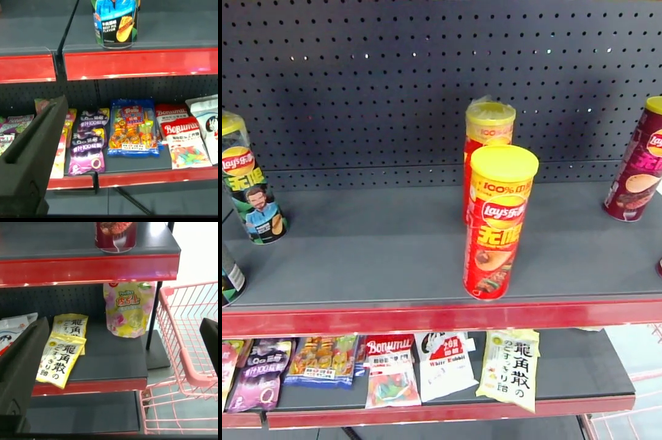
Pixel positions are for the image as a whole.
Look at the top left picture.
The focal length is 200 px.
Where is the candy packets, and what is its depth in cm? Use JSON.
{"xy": [131, 126], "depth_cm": 67.5}
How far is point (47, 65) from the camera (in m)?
0.300
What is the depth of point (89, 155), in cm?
62.4
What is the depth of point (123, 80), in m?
0.717
